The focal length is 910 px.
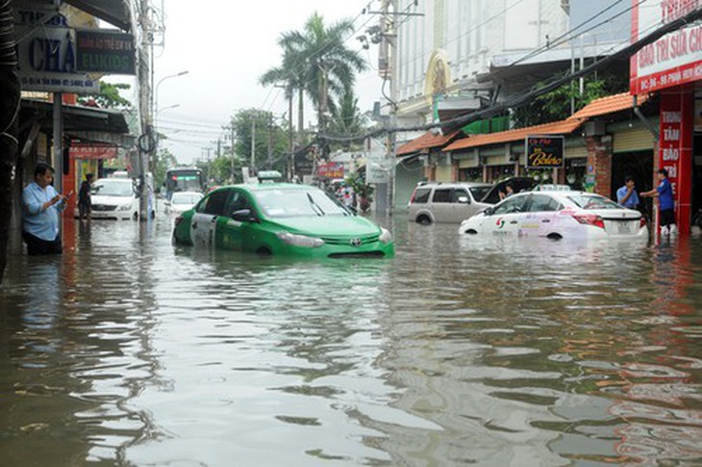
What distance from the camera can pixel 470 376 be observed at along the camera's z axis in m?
5.32

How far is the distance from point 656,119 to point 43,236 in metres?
17.6

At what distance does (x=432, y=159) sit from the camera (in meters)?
46.7

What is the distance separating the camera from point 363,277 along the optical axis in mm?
10992

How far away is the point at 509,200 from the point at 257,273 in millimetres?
10776

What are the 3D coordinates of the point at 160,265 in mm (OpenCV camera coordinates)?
(-2771, 461, 13211)

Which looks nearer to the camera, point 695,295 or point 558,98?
point 695,295

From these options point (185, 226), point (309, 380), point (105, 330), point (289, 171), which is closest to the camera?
point (309, 380)

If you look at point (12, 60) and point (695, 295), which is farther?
point (695, 295)

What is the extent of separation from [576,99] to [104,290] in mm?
24367

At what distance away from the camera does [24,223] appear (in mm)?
13516

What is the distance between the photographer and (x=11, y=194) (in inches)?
300

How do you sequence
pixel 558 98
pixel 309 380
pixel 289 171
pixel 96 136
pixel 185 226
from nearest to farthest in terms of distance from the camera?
pixel 309 380
pixel 185 226
pixel 96 136
pixel 558 98
pixel 289 171

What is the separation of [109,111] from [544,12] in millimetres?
23723

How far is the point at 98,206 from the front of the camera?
109 ft

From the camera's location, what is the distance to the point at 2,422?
4.31 m

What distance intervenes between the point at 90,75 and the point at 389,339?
33.4ft

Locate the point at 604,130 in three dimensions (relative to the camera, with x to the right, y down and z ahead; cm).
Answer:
(763, -310, 2742)

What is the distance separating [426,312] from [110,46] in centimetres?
849

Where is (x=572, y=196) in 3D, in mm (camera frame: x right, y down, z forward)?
(4616, -761, 18953)

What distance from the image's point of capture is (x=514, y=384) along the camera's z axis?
512cm

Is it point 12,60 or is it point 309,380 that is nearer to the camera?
point 309,380

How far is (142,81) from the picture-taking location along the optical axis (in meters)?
35.7
